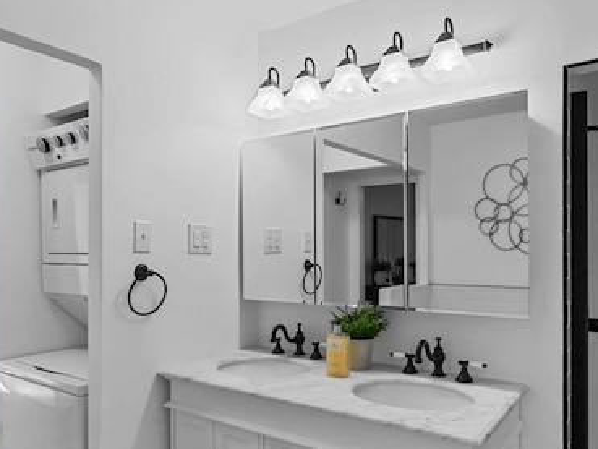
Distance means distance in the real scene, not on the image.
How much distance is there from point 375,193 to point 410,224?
196 millimetres

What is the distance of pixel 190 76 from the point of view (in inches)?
83.7

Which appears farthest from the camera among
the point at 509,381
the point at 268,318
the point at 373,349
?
the point at 268,318

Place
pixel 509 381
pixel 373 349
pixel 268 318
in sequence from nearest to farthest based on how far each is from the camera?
pixel 509 381 < pixel 373 349 < pixel 268 318

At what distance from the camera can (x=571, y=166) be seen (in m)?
1.63

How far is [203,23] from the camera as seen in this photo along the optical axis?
2.20 metres

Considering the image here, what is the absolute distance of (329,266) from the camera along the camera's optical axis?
6.88ft

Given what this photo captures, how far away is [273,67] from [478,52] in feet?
3.14

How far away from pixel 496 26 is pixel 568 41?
251 mm

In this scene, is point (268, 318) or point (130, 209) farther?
point (268, 318)

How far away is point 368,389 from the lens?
1.78 meters

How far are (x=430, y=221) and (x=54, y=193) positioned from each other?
177 cm

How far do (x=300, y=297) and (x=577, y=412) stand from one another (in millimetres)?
1097

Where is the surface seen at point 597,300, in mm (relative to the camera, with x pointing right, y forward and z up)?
(1398, 2347, -358)

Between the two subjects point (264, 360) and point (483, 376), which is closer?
point (483, 376)

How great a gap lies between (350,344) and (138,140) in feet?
3.48

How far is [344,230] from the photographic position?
2075 millimetres

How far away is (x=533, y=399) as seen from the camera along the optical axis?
1644 mm

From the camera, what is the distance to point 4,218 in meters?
2.51

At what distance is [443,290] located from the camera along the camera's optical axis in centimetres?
180

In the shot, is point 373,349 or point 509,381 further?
point 373,349

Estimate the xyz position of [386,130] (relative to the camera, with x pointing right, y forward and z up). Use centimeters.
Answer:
(33, 196, 35)

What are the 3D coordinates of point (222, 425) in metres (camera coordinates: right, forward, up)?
(-0.26, 1.74, -0.69)
